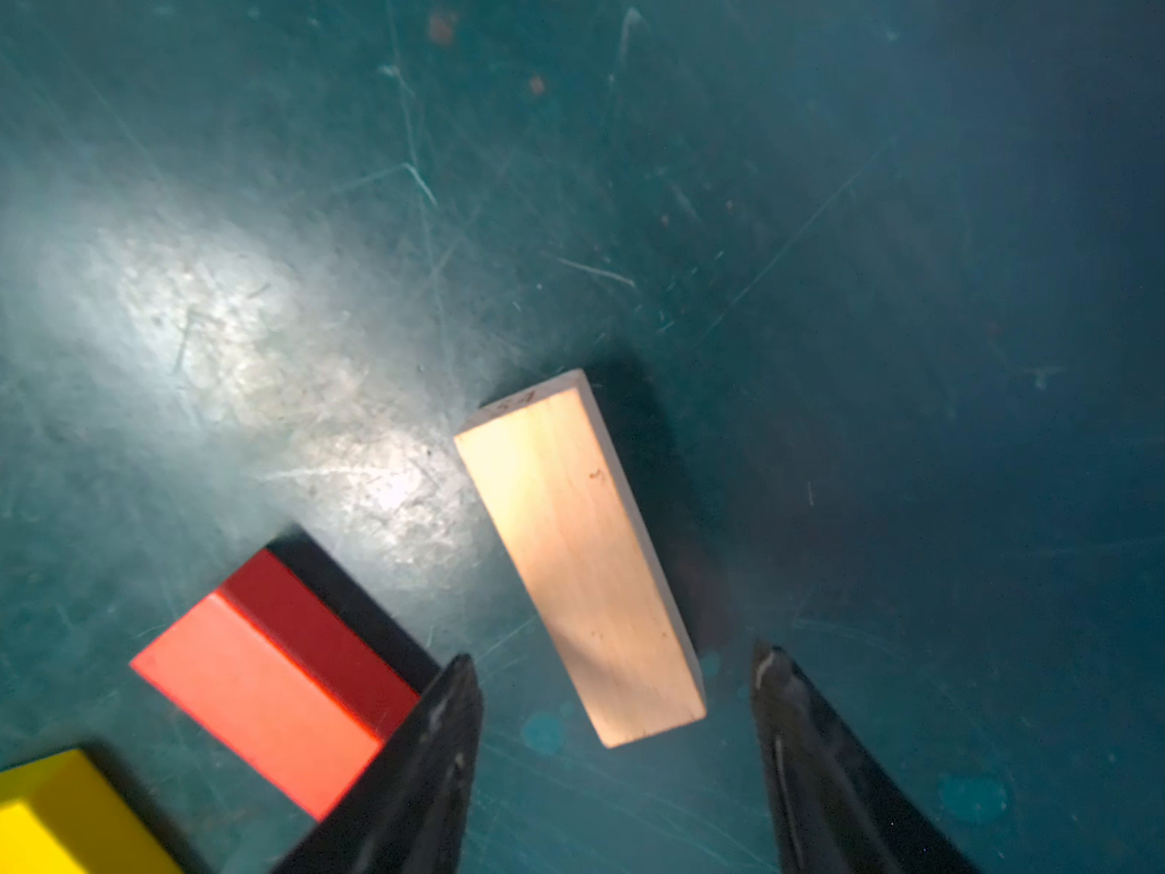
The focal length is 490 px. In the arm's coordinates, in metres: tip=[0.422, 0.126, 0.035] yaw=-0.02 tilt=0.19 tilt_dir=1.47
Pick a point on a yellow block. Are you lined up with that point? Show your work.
Yellow block: at (43, 821)
Spot straight below the gripper: (628, 700)
Gap right in the picture ~ -0.143 m
Gap up in the picture ~ -0.047 m
Picture right, in the arm's axes = (cos(yaw), sin(yaw)) = (cos(-0.02), sin(-0.02)) = (1.000, -0.020)
Picture up, in the arm's axes = (-sin(yaw), cos(yaw)) = (0.020, 1.000)
Move = gap right * picture right + gap up * picture up = -0.143 * (1.000, -0.020) + (-0.047) * (0.020, 1.000) = (-0.144, -0.044) m
Goal = tip + move = (0.422, 0.126) + (-0.144, -0.044) = (0.278, 0.082) m
Distance to move = sqrt((-0.144)**2 + (-0.044)**2) = 0.151 m
Lined up (within 0.02 m)? 0.151 >= 0.02, so no
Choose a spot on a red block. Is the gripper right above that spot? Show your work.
Red block: at (256, 663)
Spot straight below the gripper: (628, 700)
Gap right in the picture ~ -0.078 m
Gap up in the picture ~ 0.000 m
Picture right, in the arm's axes = (cos(yaw), sin(yaw)) = (cos(-0.02), sin(-0.02)) = (1.000, -0.020)
Picture up, in the arm's axes = (-sin(yaw), cos(yaw)) = (0.020, 1.000)
Move = gap right * picture right + gap up * picture up = -0.078 * (1.000, -0.020) + 0.000 * (0.020, 1.000) = (-0.078, 0.002) m
Goal = tip + move = (0.422, 0.126) + (-0.078, 0.002) = (0.344, 0.128) m
Distance to move = sqrt((-0.078)**2 + 0.002**2) = 0.078 m
Lined up (within 0.02 m)? 0.078 >= 0.02, so no
